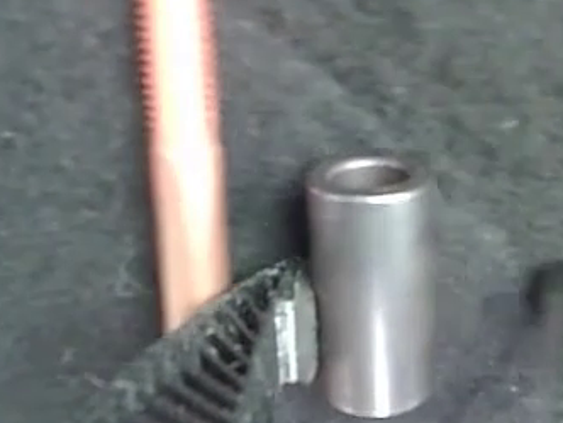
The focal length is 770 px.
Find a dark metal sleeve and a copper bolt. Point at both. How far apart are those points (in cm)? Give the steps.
Dark metal sleeve: pixel (372, 282), depth ≈ 11.3 cm
Copper bolt: pixel (182, 206), depth ≈ 12.1 cm
Offset in the image plane ≈ 3.2 cm
Depth offset = 12.1 − 11.3 = 0.8 cm
Total distance = √(offset in the image plane² + depth offset²) = √(3.2² + 0.8²) = 3.3 cm
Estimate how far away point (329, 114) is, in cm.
12.1
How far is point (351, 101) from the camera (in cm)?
12.0
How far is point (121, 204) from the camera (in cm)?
12.6
